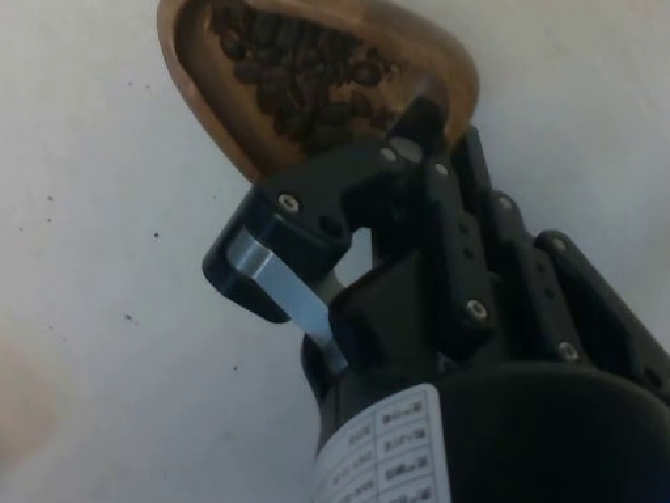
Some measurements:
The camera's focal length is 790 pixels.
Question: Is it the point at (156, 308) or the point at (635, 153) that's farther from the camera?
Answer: The point at (156, 308).

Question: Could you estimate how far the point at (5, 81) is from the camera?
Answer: 0.309 m.

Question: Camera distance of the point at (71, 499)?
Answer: 0.450 m.

